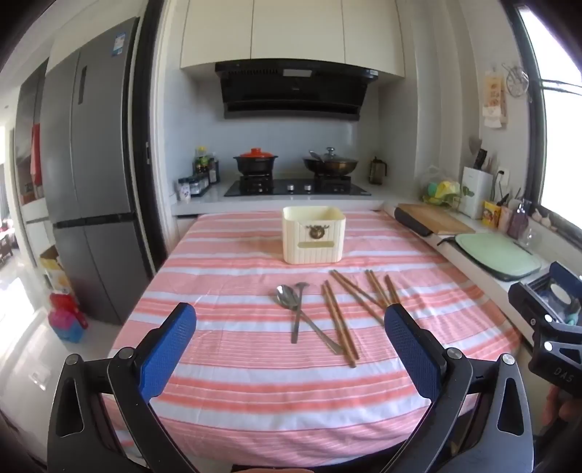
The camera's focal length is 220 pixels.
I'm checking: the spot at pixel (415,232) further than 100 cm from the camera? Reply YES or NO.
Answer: NO
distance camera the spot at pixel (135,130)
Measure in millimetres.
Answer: Roughly 706 mm.
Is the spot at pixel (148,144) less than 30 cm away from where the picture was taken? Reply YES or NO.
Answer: NO
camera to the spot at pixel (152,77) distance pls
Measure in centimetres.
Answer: 62 cm, roughly.
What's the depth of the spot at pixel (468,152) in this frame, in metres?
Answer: Its depth is about 0.85 m.
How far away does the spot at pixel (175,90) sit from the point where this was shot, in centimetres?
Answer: Somewhere near 83 cm.
